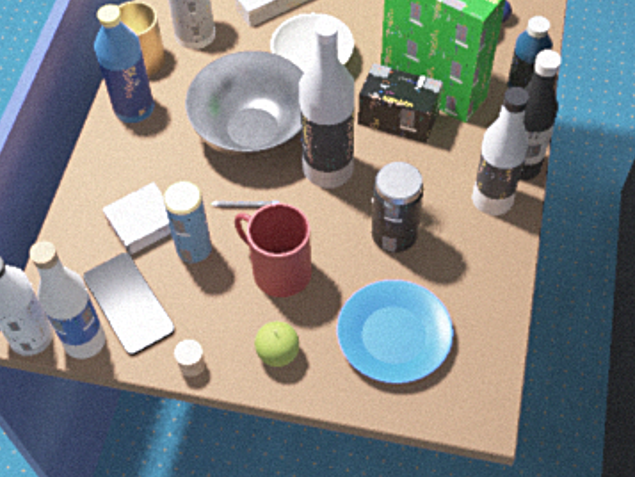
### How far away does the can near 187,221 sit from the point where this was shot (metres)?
1.35

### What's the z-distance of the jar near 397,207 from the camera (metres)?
1.35

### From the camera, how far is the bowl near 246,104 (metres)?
1.60

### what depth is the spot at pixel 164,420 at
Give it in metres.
2.13

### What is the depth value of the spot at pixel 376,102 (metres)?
1.52

